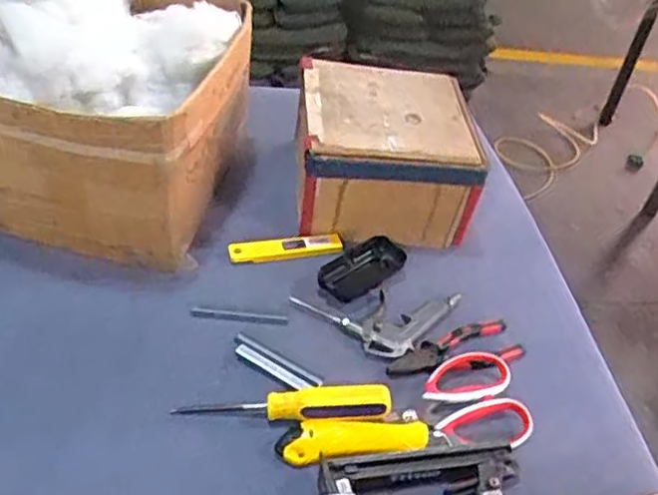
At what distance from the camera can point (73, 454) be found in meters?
0.57

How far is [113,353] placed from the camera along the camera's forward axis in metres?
0.66

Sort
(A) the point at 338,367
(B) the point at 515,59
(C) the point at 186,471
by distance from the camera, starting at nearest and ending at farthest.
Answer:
(C) the point at 186,471 → (A) the point at 338,367 → (B) the point at 515,59

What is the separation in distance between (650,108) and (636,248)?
64.2cm

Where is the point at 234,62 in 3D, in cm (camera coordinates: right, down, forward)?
(-10.7, -20.9, 73.3)

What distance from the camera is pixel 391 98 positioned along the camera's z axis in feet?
2.67

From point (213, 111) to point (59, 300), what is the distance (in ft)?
0.85

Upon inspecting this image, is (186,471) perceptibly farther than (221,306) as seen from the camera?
No

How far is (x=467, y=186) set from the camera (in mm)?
746

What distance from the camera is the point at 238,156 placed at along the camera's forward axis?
807 millimetres

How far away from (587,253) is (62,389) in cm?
181.6

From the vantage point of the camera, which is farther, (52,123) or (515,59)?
(515,59)

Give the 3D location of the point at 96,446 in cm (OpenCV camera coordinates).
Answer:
(-20.7, 17.7, 57.7)

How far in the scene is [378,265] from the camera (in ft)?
2.47

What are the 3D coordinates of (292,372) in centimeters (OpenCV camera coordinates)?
(-3.6, 12.3, 63.9)

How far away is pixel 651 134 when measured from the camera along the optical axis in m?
2.35

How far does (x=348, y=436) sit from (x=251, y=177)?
1.222 feet

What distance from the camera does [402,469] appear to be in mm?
562

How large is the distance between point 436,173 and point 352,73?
0.19 meters

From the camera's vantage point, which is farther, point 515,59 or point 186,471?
point 515,59

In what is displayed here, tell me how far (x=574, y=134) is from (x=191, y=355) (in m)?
2.11

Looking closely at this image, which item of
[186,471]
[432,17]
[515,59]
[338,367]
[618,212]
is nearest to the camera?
[186,471]

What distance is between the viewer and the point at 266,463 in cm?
56.9
